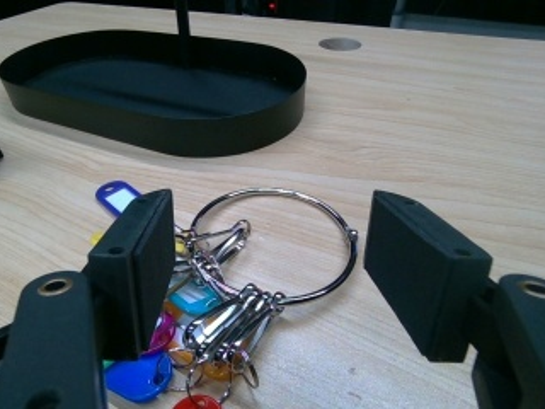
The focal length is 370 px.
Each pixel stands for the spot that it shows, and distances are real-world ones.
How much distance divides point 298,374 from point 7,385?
11.5 centimetres

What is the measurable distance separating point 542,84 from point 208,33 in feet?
1.221

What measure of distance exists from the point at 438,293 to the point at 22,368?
75mm

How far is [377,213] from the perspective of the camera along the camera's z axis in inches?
4.01

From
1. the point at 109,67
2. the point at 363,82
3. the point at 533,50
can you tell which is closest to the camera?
the point at 363,82

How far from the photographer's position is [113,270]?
0.069m

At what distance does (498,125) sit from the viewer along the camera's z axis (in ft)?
0.970

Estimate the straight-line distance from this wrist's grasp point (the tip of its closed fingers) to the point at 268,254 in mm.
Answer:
79

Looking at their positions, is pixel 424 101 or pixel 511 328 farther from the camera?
pixel 424 101

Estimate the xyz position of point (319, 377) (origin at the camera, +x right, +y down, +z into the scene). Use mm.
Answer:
(18, 66, 143)

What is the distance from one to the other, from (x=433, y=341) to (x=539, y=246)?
6.10 inches

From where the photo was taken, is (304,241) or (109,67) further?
(109,67)

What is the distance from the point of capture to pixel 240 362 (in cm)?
13.9

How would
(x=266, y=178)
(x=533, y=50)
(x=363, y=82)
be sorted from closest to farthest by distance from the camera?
(x=266, y=178), (x=363, y=82), (x=533, y=50)

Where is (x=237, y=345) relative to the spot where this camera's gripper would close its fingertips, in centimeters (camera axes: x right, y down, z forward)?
(-1.2, 4.3, 2.2)

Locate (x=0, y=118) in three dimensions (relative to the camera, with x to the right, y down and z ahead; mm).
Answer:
(-237, -75, 301)

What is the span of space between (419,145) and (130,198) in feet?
0.660

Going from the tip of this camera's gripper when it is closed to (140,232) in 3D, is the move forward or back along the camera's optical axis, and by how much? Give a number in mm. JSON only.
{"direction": "back", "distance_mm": 35}

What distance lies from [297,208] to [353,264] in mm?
54

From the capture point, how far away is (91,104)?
261 millimetres

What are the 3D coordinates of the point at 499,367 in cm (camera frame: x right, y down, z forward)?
(4.1, 2.9, 7.0)

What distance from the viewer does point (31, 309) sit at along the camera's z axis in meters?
0.059

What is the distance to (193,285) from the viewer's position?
0.528 feet

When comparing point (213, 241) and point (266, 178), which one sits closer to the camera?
point (213, 241)

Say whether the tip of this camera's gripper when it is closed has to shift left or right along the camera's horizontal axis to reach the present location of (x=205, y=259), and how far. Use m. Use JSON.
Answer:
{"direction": "left", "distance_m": 0.030}

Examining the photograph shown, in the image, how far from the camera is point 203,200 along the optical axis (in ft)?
0.729

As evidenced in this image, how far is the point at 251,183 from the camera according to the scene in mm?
236
